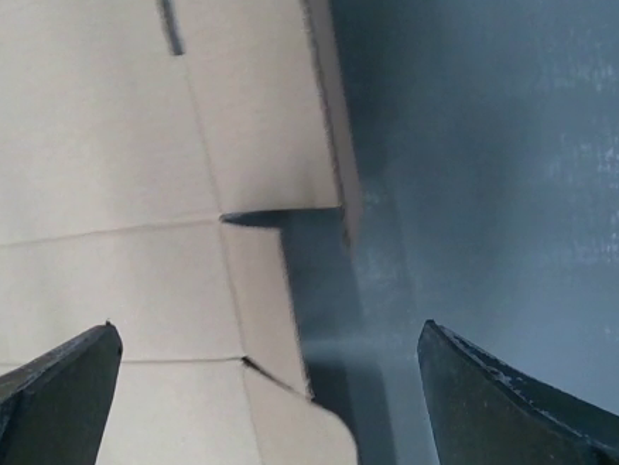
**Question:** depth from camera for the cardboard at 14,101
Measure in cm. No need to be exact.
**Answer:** Approximately 23 cm

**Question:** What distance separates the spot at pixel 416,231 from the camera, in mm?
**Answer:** Approximately 193 mm

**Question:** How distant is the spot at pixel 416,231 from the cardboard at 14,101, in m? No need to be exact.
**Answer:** Approximately 0.18 m

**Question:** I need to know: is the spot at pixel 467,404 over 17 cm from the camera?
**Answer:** Nope

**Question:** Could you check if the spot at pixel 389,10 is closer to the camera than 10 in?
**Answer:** Yep

